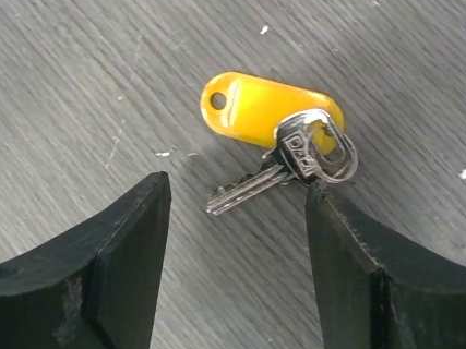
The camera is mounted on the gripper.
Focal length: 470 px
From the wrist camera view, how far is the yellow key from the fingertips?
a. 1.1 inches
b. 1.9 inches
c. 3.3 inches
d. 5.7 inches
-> a
